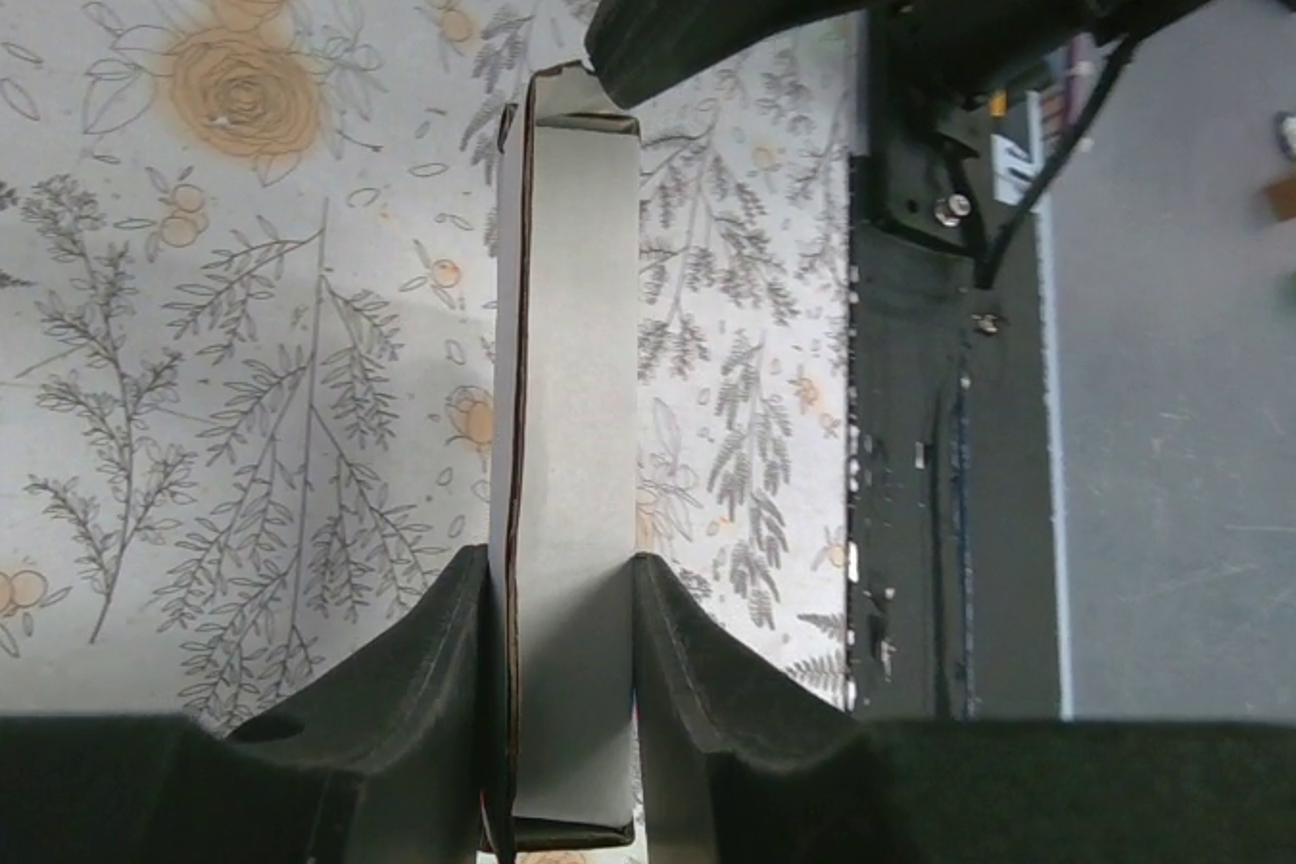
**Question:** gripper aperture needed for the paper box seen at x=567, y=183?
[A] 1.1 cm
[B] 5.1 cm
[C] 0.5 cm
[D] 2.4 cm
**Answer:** [D] 2.4 cm

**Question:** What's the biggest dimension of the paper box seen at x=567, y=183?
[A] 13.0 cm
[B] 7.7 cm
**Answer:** [A] 13.0 cm

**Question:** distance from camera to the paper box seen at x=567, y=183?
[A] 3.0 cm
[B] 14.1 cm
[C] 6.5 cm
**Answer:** [B] 14.1 cm

